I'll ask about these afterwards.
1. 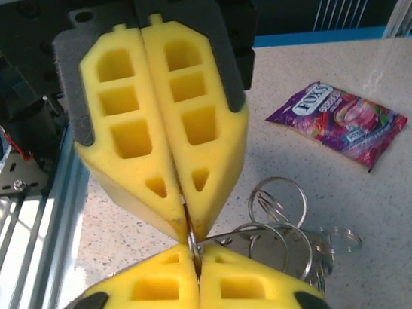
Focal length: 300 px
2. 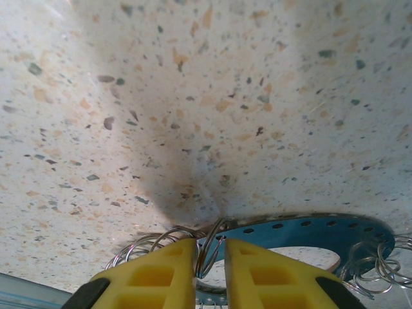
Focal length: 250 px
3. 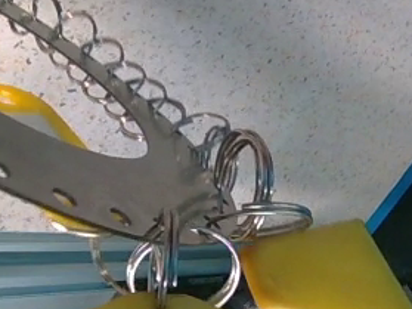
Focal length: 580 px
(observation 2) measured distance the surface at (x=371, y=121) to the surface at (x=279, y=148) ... 2.3 cm
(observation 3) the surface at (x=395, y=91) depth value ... 53.5 cm
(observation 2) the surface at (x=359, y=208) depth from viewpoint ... 9.8 cm
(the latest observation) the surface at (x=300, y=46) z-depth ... 40.2 cm
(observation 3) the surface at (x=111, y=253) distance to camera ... 41.1 cm
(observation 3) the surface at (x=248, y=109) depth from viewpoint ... 40.8 cm
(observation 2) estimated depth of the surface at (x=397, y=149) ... 7.2 cm
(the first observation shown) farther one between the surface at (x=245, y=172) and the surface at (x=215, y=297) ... the surface at (x=245, y=172)
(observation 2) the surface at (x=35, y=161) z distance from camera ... 6.5 cm
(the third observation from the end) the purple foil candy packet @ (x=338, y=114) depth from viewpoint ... 43.8 cm
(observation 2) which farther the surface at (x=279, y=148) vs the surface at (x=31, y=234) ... the surface at (x=31, y=234)
